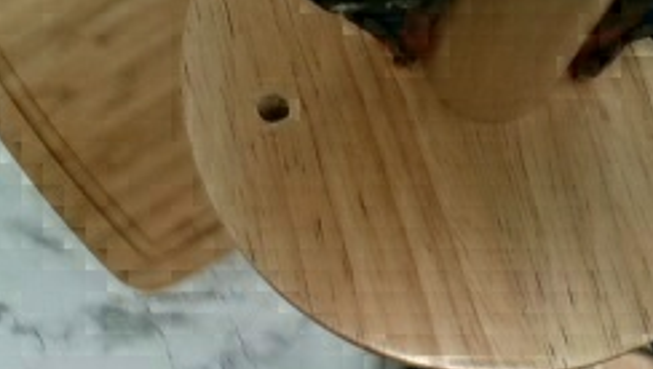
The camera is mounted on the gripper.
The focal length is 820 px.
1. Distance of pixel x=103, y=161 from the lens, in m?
About 0.409 metres from the camera.
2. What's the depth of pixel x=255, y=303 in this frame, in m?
Its depth is about 0.422 metres.
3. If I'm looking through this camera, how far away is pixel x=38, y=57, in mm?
413 millimetres or so.
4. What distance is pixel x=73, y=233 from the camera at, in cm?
40.9 centimetres.
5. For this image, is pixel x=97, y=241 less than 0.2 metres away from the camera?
No
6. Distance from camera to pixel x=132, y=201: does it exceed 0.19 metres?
Yes
